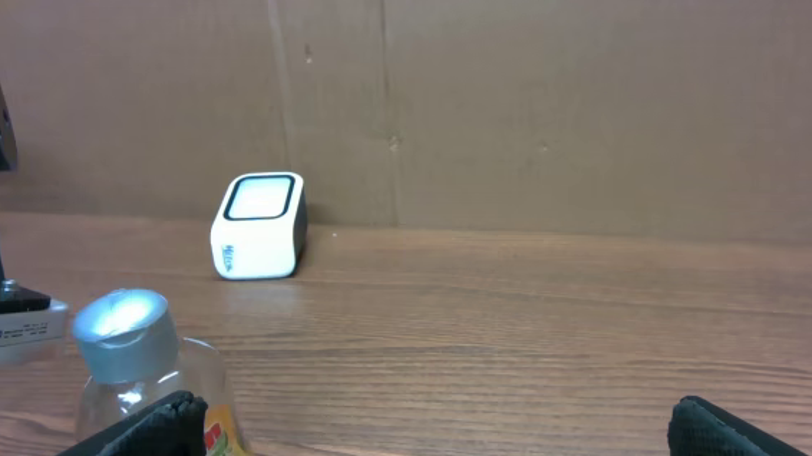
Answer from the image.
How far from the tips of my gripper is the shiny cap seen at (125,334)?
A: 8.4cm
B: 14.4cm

B

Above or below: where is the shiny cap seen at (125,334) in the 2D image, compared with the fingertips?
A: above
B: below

A

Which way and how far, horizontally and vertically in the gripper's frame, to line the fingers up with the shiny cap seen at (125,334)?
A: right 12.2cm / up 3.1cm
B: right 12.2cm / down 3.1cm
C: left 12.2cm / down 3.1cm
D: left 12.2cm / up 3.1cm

C

